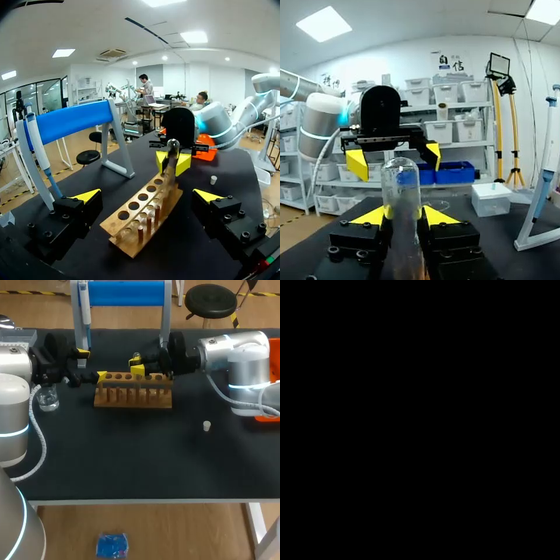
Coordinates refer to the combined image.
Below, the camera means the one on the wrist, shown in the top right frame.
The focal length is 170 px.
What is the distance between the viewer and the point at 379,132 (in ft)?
0.90

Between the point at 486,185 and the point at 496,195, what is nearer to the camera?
the point at 496,195

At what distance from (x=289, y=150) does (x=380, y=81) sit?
1.78 metres

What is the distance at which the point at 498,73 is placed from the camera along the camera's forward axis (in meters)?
1.53

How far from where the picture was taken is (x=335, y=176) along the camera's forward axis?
6.955 feet

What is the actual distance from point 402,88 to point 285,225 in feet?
8.40

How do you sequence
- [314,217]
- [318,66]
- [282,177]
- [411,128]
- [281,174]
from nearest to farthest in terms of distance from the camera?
1. [411,128]
2. [314,217]
3. [282,177]
4. [281,174]
5. [318,66]

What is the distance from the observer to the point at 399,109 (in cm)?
28.7

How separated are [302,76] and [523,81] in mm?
4012

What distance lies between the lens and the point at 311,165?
6.464 ft

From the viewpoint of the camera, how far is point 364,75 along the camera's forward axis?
2.48 meters

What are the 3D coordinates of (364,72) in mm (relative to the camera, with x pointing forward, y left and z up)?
(2482, 874, 1099)

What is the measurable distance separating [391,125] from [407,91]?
5.649 feet

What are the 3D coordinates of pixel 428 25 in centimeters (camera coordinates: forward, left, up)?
(204.2, -16.0, 164.0)

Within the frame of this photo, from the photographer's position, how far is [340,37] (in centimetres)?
204.0

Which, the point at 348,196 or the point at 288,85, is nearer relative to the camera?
the point at 288,85

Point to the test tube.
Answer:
(401, 193)

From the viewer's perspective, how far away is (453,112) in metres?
1.98
